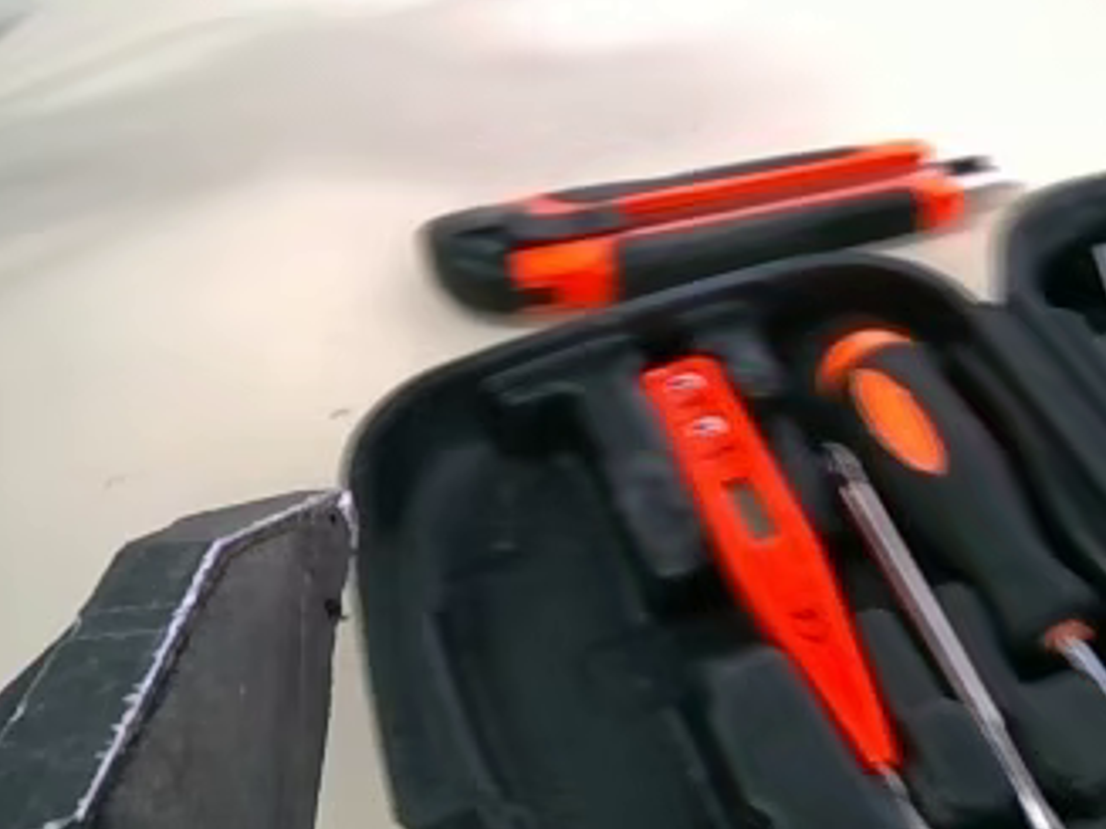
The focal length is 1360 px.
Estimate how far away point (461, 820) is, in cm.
21.4
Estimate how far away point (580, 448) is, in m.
0.28
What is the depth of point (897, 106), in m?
0.40
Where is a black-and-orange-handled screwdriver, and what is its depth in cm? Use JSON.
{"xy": [593, 248], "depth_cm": 33.6}
